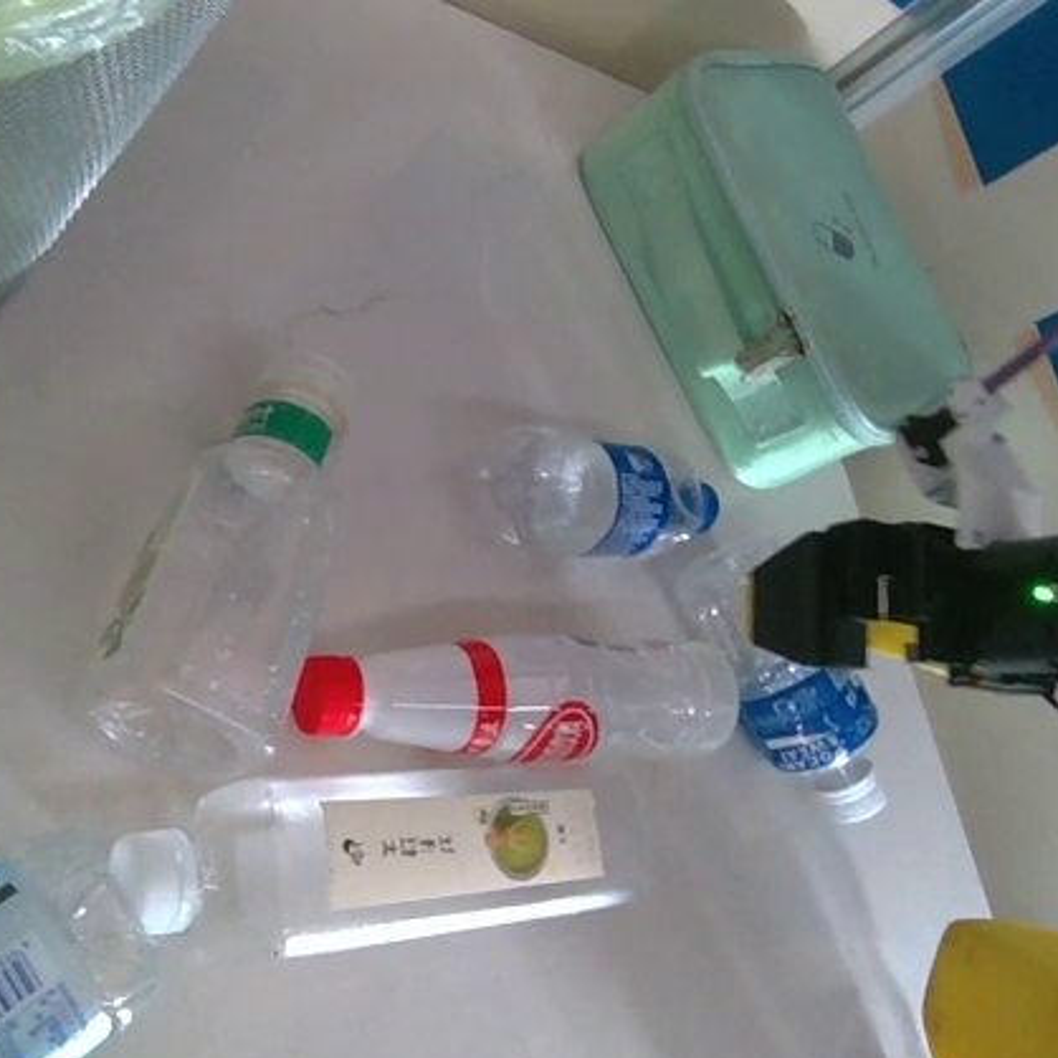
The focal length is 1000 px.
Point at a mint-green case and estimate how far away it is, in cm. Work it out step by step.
Location: (801, 322)
Edge pixels: (676, 73), (863, 447)
Size in the image = √((863 - 676)² + (447 - 73)²) = 418 px
Physical size ≈ 24.1 cm
Depth = focal length × physical size / size in the image = 1000 × 24.1 / 418 = 57.7 cm
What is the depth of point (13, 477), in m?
0.34
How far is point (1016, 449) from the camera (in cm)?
71.3
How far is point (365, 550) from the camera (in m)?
0.43
